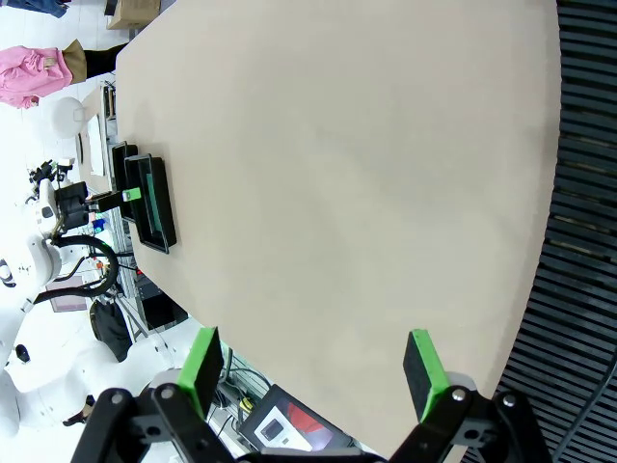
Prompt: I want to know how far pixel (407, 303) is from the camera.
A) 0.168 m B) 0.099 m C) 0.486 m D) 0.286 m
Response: D)

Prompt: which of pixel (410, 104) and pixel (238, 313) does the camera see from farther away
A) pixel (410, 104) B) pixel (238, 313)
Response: B)

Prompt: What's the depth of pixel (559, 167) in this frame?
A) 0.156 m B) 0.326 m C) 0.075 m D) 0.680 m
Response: A)

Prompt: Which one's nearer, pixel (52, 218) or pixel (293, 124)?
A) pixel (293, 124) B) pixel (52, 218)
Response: A)

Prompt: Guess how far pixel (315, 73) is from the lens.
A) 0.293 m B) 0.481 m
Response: A)

